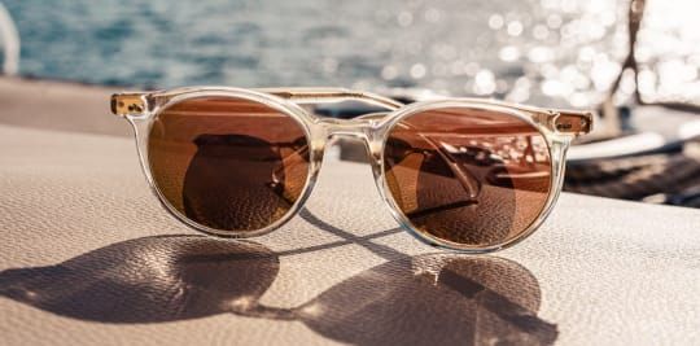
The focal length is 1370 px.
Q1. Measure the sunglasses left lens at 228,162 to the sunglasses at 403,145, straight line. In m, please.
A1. 0.052 m

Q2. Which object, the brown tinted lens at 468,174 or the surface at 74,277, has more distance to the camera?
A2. the brown tinted lens at 468,174

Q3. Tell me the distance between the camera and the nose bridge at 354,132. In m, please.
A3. 0.412 m

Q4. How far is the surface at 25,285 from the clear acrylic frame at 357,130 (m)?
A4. 0.121 m

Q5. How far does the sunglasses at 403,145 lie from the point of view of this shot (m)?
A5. 0.406 m

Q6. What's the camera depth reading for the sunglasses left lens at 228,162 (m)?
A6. 0.402 m

